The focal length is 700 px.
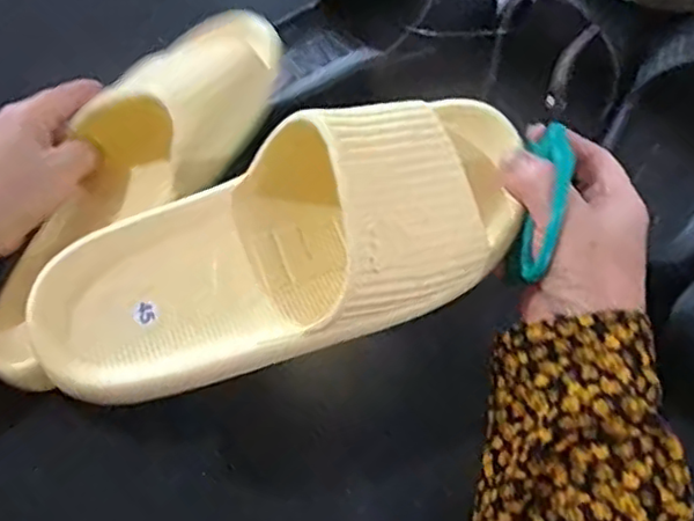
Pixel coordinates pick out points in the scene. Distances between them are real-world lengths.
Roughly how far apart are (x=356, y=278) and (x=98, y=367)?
0.412 ft

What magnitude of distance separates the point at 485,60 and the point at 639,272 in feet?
0.747

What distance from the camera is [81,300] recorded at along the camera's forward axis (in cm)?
32.3

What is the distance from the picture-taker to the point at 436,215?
0.341 meters

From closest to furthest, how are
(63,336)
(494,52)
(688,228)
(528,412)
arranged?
1. (63,336)
2. (528,412)
3. (688,228)
4. (494,52)

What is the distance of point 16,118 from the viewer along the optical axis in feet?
1.256

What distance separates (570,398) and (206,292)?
6.93 inches

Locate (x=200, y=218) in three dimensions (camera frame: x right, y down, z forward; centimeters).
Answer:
(-7.3, -2.1, 34.4)

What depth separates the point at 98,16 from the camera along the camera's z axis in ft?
2.940

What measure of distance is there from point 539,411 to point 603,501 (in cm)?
4.6

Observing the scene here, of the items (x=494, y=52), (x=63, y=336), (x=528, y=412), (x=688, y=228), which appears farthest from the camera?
(x=494, y=52)

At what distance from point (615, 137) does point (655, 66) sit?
58 mm

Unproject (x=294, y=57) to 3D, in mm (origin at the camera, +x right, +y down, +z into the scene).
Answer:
(-41, -159, 545)

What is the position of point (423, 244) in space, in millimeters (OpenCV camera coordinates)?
(36, -7, 334)

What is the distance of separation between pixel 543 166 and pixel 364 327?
122 millimetres

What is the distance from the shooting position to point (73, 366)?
0.316 m

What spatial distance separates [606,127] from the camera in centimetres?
50.1

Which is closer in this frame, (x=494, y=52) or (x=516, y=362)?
(x=516, y=362)

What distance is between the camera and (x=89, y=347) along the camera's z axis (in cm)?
31.9

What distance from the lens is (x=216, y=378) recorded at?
0.332 m

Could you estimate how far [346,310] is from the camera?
329mm

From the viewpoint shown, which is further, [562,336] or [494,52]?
[494,52]
